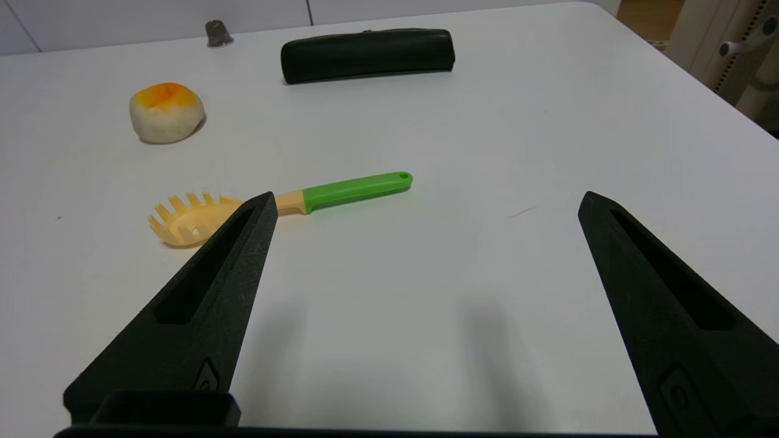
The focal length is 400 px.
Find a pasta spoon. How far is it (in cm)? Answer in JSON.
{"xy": [352, 190], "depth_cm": 29.8}
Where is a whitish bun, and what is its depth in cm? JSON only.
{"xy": [165, 112], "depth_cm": 37.0}
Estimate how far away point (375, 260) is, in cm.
26.4
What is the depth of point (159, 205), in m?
0.29
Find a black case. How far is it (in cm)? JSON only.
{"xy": [367, 54], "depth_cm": 43.3}
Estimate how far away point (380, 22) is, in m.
0.58
